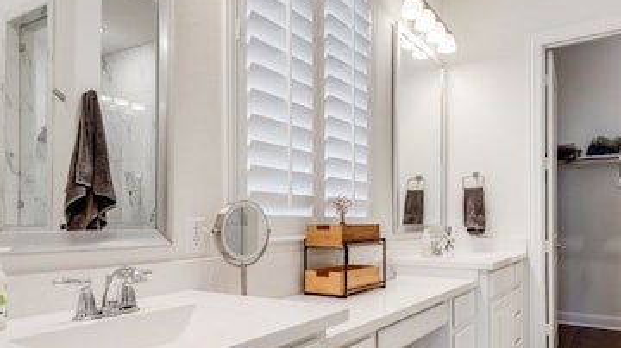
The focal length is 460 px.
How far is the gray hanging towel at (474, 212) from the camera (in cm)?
318.6
